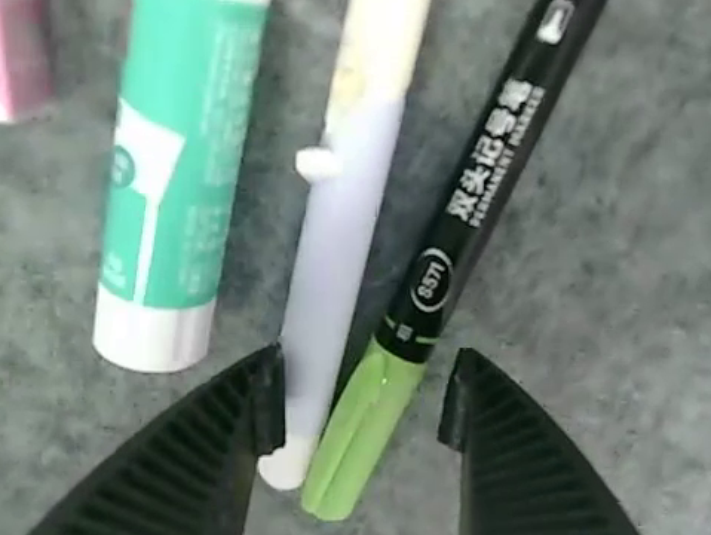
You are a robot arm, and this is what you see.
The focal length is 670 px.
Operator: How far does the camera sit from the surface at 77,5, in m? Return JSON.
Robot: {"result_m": 0.109}
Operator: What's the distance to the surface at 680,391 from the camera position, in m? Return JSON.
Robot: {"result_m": 0.144}
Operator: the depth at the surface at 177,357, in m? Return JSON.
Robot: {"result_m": 0.114}
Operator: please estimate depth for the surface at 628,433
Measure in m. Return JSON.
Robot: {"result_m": 0.148}
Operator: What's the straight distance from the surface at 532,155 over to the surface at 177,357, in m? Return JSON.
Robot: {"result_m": 0.073}
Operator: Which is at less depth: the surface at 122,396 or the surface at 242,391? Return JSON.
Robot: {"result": "surface at 242,391"}
